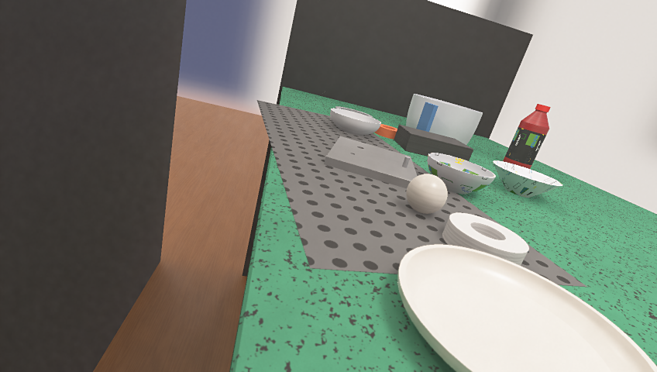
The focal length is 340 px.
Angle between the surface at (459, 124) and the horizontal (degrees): 87
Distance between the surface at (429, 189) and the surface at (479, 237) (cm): 7.2
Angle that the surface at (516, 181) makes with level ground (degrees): 47
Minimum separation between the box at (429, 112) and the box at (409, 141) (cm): 6.1
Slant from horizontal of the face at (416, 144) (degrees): 90
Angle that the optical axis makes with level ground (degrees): 20
